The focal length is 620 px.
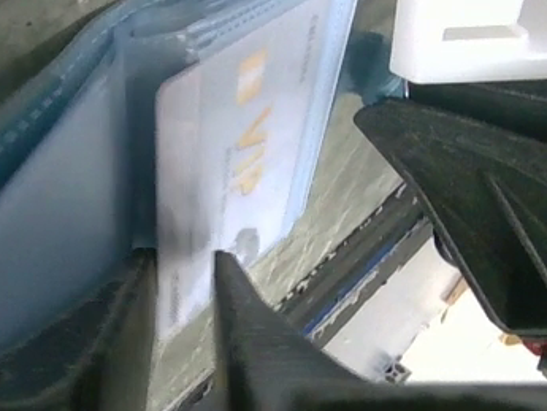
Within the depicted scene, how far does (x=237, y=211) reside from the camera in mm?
159

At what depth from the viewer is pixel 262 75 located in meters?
0.132

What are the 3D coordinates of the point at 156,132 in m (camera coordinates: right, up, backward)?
(-0.022, 0.014, -0.115)

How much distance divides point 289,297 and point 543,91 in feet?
0.523

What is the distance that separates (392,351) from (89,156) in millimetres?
702

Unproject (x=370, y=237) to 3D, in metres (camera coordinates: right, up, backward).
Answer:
(0.052, -0.017, -0.345)

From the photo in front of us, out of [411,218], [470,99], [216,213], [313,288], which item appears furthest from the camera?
[411,218]

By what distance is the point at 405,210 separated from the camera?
372 millimetres

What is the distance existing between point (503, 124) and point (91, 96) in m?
0.118

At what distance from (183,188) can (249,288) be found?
2.8 cm

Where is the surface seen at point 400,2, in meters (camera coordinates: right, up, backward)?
(0.029, 0.048, -0.148)

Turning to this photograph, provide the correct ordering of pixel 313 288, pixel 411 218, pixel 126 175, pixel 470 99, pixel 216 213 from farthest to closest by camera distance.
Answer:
1. pixel 411 218
2. pixel 313 288
3. pixel 470 99
4. pixel 216 213
5. pixel 126 175

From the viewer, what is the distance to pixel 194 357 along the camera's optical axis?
0.245m

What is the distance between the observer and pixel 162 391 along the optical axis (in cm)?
23.9

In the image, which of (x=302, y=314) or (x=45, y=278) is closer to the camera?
(x=45, y=278)

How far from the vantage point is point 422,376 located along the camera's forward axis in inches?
35.43

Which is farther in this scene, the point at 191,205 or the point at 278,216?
the point at 278,216

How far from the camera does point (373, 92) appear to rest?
18.7 cm

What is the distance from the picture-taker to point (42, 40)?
0.101 meters

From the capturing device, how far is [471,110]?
0.586ft

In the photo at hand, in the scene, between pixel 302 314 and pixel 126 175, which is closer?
pixel 126 175

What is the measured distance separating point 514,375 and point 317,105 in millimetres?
931

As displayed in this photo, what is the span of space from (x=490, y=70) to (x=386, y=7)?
50 mm
